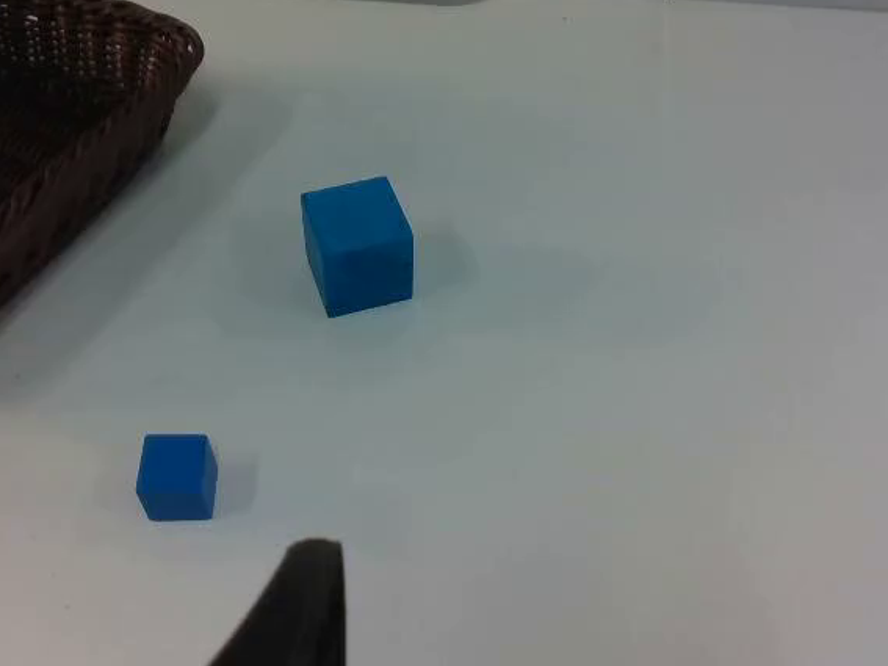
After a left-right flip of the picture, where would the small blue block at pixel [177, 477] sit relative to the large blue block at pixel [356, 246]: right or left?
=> right
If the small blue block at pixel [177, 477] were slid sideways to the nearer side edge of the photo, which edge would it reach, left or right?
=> left
